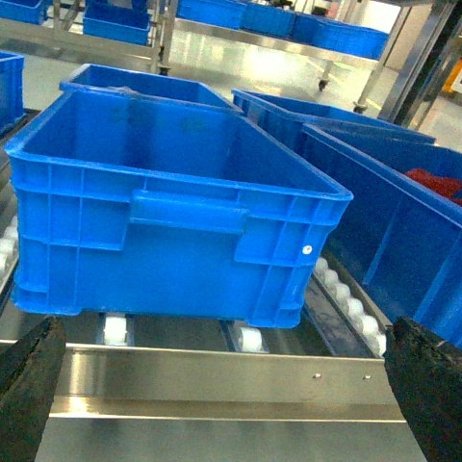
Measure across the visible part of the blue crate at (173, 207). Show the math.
Real span ≈ 29.9 cm
Edge pixels: (18, 198), (339, 217)
Apparent span = √((339 − 18)² + (217 − 198)²) = 322 px
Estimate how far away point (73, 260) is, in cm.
36.3
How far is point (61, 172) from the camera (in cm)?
31.7
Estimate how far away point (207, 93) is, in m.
0.98
